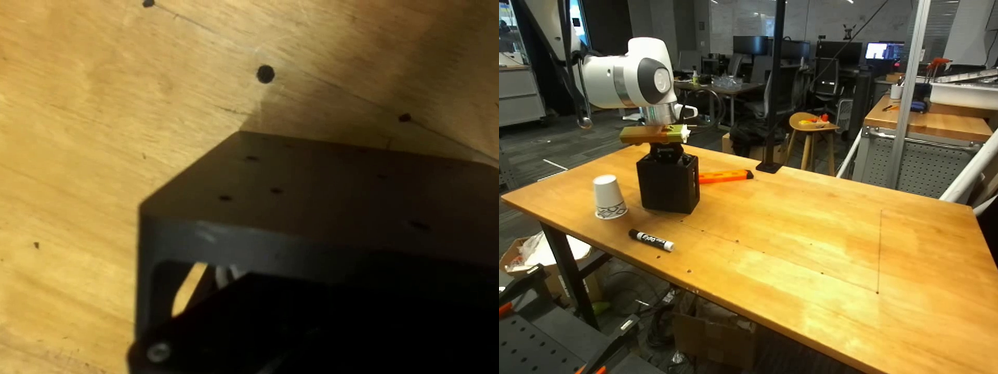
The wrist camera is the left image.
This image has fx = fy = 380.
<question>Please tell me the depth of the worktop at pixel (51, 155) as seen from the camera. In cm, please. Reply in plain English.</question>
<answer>The camera is separated from the worktop at pixel (51, 155) by 23.3 cm.</answer>
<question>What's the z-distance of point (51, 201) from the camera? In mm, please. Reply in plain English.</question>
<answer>The depth of point (51, 201) is 241 mm.</answer>
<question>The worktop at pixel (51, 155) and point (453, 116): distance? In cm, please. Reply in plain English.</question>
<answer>As the crow flies, the worktop at pixel (51, 155) to point (453, 116) is 22.8 cm.</answer>
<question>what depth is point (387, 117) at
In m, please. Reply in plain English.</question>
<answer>Point (387, 117) appears at a camera distance of 0.200 m.</answer>
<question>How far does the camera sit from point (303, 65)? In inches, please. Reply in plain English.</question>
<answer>Point (303, 65) sits 7.8 in from the camera.</answer>
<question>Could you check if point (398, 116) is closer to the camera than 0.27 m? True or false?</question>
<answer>True.</answer>
